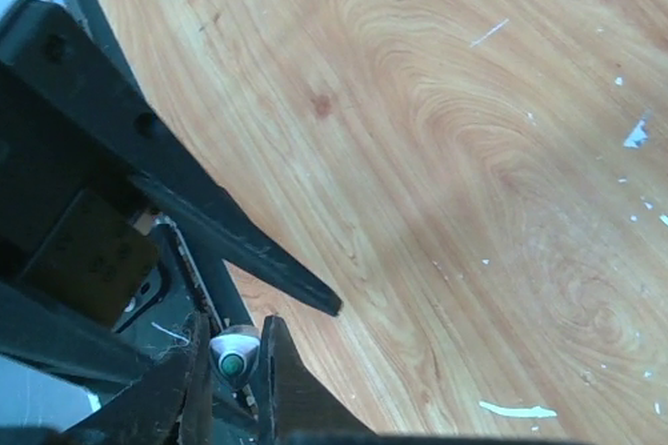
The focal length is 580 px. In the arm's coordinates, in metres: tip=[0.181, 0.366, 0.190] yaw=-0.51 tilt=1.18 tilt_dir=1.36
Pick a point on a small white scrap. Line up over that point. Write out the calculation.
Small white scrap: at (515, 412)
Going straight down, the gripper lands at: (458, 354)
Offset right in the image ≈ 0.025 m
Offset up in the image ≈ -0.028 m
Image right, in the arm's axes = (cos(yaw), sin(yaw)) = (cos(-0.51), sin(-0.51)) = (0.873, -0.488)
Image up, in the arm's axes = (-sin(yaw), cos(yaw)) = (0.488, 0.873)
Move = offset right * image right + offset up * image up = 0.025 * (0.873, -0.488) + (-0.028) * (0.488, 0.873) = (0.008, -0.037) m
Target = tip + move = (0.181, 0.366) + (0.008, -0.037) = (0.189, 0.329) m
Distance to move = sqrt(0.008^2 + (-0.037)^2) = 0.038 m
Already lined up (within 0.02 m)? 0.038 >= 0.02, so no
